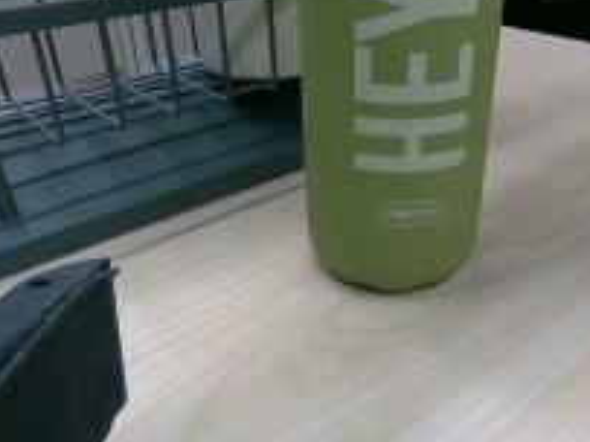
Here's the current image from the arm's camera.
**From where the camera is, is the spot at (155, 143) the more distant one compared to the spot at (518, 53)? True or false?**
false

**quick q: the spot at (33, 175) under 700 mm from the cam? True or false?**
true

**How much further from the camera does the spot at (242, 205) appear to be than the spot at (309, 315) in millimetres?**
82 mm

